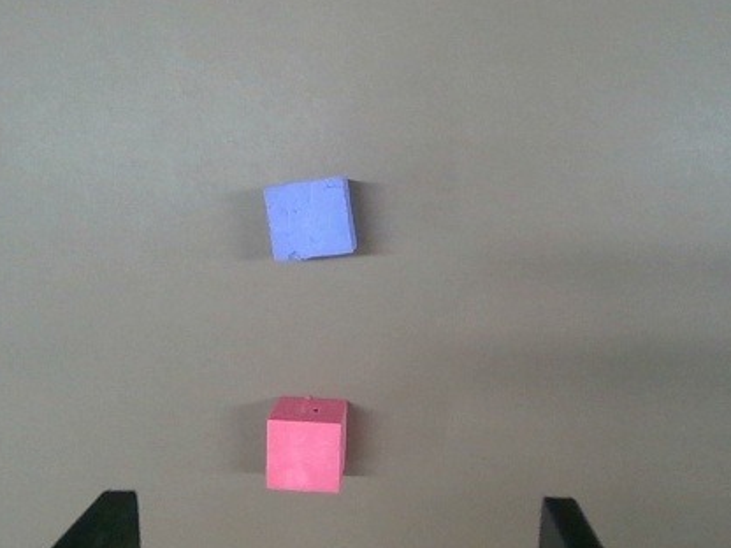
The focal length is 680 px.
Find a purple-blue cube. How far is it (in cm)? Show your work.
Position in the image: (310, 213)
Edge pixels: (270, 224), (350, 214)
Span in the image = sqrt((350 - 270)^2 + (224 - 214)^2) = 81 px
True span: about 6.2 cm
Depth = focal length * true span / span in the image = 680 * 6.2 / 81 = 52.0 cm
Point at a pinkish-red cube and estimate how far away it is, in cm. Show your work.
Position in the image: (304, 462)
Edge pixels: (304, 491), (308, 398)
Span in the image = sqrt((308 - 304)^2 + (491 - 398)^2) = 93 px
True span: about 7.7 cm
Depth = focal length * true span / span in the image = 680 * 7.7 / 93 = 56.3 cm
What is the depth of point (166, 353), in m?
0.599
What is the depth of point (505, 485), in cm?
60.8
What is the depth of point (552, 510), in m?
0.145
